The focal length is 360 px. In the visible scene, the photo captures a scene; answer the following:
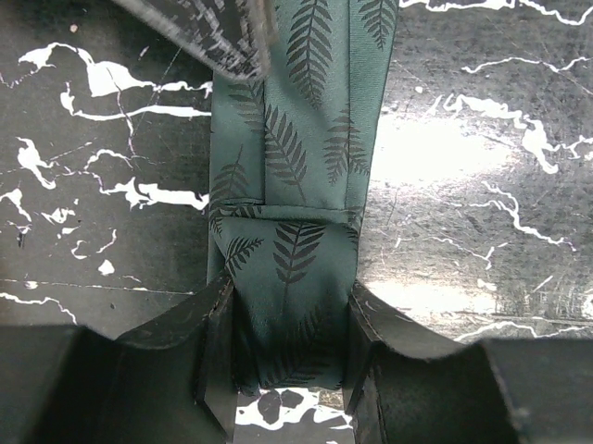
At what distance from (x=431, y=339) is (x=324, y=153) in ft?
0.280

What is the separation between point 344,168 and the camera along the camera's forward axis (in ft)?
0.459

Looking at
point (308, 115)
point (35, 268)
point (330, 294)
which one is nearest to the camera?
point (330, 294)

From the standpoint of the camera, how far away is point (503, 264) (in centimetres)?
15.4

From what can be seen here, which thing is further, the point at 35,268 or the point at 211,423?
the point at 35,268

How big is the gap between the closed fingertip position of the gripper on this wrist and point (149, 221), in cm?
6.5

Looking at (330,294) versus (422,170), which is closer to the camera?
(330,294)

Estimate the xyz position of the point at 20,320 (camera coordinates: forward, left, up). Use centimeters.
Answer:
(16.3, 12.7, -4.4)

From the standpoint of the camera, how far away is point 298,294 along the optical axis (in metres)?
0.118

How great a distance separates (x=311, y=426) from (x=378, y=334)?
4.56 inches

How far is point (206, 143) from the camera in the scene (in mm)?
149

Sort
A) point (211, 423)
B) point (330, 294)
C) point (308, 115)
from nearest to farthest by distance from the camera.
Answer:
point (211, 423) < point (330, 294) < point (308, 115)

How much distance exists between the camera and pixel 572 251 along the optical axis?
0.152m

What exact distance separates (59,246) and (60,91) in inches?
2.59

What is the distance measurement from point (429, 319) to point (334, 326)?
0.209 feet

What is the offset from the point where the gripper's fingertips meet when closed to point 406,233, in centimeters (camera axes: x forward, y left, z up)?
(0.3, -4.8, 1.6)

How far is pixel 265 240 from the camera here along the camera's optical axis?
12.4cm

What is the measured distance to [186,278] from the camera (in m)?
0.158

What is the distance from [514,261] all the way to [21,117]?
21.7 centimetres

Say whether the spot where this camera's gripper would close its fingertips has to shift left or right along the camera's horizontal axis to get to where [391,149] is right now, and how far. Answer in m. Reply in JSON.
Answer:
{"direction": "right", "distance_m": 0.040}

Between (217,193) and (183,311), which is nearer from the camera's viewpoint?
(183,311)

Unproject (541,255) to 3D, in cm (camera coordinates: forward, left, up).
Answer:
(15.3, -10.4, -1.3)

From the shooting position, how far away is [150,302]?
0.160 meters

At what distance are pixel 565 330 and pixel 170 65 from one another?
0.203 metres

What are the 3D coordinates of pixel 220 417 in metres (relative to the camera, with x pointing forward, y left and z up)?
(0.083, 0.018, -0.045)

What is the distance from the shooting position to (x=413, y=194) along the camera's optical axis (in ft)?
0.492

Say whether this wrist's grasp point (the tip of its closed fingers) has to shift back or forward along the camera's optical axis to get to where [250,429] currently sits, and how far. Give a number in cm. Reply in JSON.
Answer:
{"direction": "forward", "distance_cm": 2.0}
